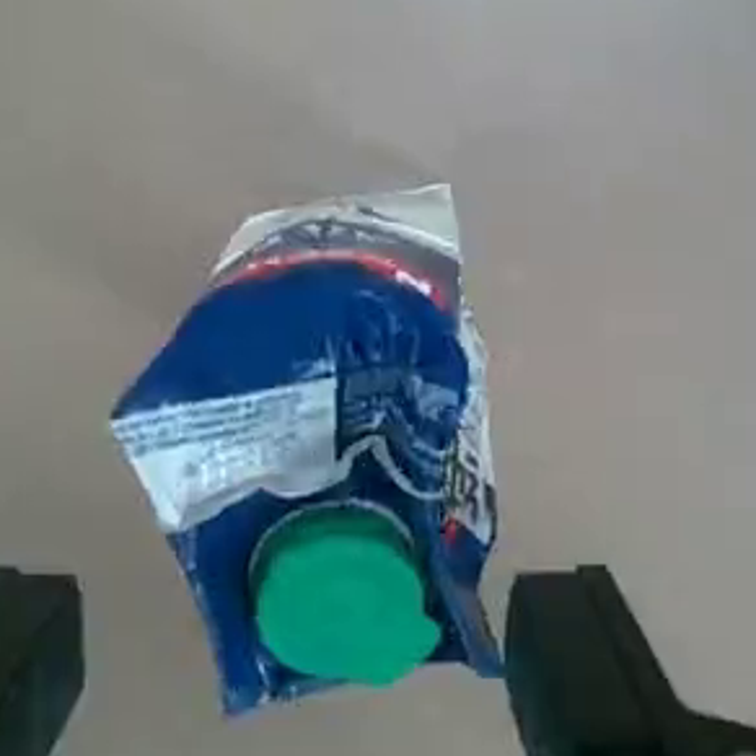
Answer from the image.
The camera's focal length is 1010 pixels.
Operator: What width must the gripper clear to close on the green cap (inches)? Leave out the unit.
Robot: 1.1
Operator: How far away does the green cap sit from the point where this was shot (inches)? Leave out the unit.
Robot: 6.7
